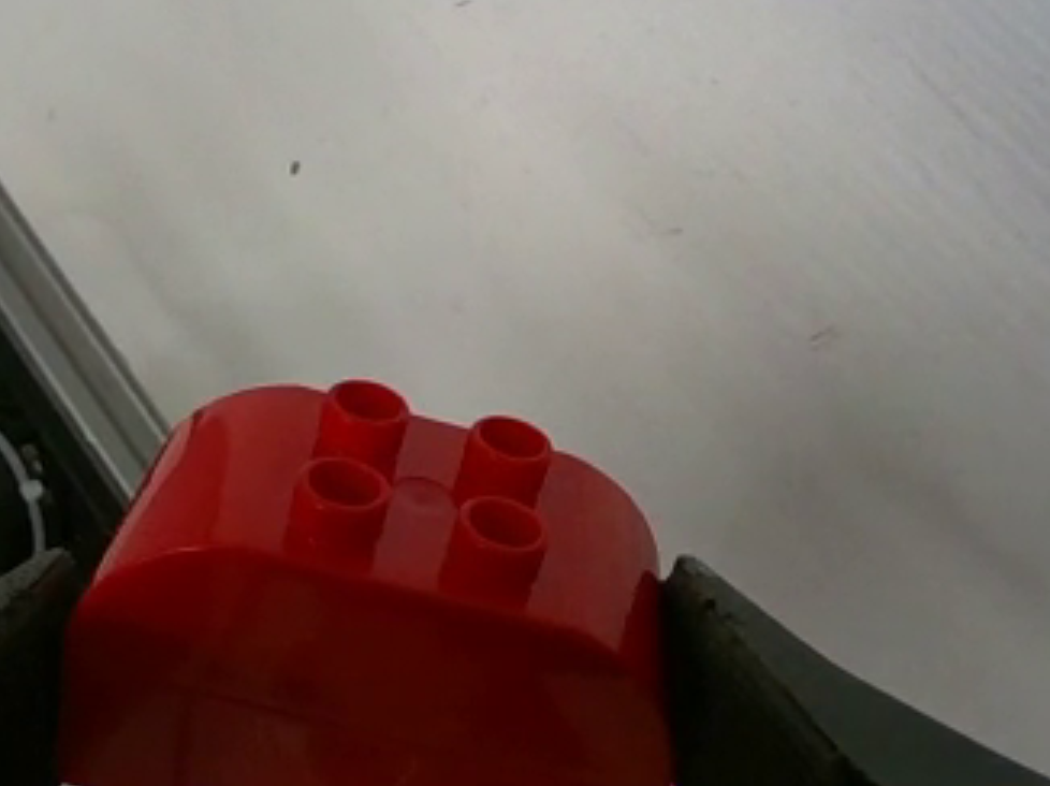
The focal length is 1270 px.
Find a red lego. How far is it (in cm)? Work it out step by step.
Location: (365, 632)
Edges: (103, 557), (658, 691)
Span in the image = sqrt((658 - 103)**2 + (691 - 557)**2) = 571 px
Actual span ~ 5.7 cm
Depth = focal length * actual span / span in the image = 1270 * 5.7 / 571 = 12.7 cm
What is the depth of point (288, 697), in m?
0.13
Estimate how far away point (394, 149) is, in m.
0.32
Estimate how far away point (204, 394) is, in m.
0.41
